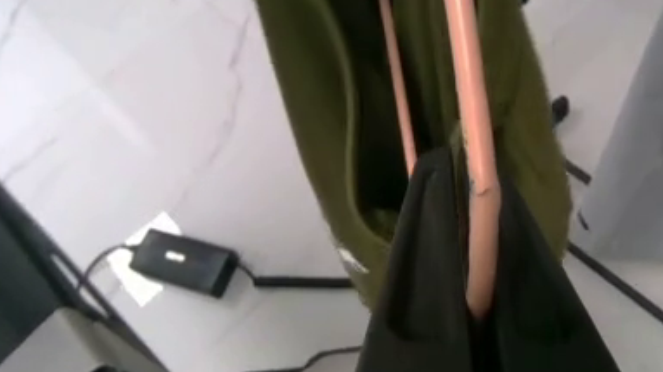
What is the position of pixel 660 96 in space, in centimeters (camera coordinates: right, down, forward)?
(28.2, -7.8, 44.5)

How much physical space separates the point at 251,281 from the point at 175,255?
0.164 metres

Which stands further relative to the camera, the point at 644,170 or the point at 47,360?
the point at 644,170

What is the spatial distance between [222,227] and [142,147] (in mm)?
315

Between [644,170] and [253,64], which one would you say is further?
[253,64]

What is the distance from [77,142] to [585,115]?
1.199 metres

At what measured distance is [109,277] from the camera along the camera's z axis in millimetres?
1247

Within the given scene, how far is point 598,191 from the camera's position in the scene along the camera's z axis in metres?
0.645

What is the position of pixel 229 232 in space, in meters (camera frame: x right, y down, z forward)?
(-0.211, 0.098, 1.228)

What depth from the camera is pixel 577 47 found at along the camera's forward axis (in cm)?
124.6

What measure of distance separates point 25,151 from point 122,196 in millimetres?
322

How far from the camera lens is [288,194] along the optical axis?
4.056 ft

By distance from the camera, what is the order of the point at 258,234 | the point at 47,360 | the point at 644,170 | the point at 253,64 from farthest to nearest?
1. the point at 253,64
2. the point at 258,234
3. the point at 644,170
4. the point at 47,360

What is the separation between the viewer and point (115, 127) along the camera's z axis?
4.715 ft

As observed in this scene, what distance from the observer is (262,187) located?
125.9 centimetres

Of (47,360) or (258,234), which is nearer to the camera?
(47,360)

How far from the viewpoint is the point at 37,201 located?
1388mm

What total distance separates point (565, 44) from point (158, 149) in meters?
0.991

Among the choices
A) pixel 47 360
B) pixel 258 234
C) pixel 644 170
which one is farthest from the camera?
pixel 258 234

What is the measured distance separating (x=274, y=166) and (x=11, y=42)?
92.7 cm

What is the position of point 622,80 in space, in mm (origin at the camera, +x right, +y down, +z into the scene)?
(651, -239, 1175)

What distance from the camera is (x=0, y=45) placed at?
1.675 m

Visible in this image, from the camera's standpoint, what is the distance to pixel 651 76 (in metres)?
0.436
